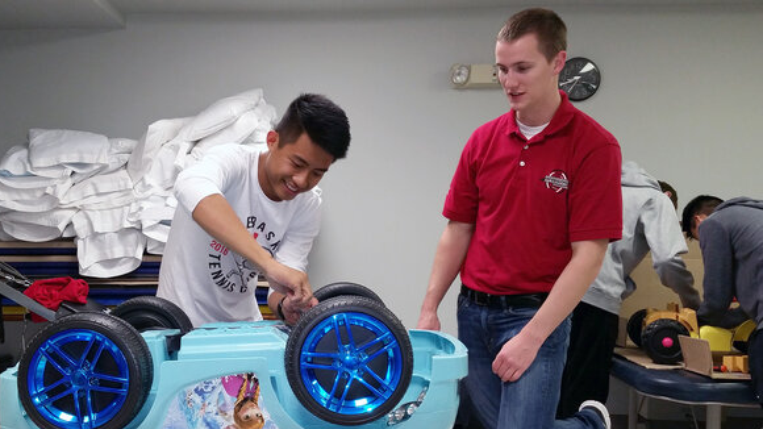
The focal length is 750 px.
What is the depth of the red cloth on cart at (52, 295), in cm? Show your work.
Endpoints: (24, 294), (88, 286)
Physical size ~ 28.9 cm
Apparent size = sqrt((88 - 24)**2 + (294 - 286)**2) = 64 px
Depth = focal length * physical size / apparent size = 750 * 28.9 / 64 = 338.7 cm
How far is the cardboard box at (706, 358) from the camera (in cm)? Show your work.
Endpoints: (681, 350), (748, 370)
Physical size ~ 27.1 cm
Apparent size = sqrt((748 - 681)**2 + (370 - 350)**2) = 70 px
Depth = focal length * physical size / apparent size = 750 * 27.1 / 70 = 290.4 cm
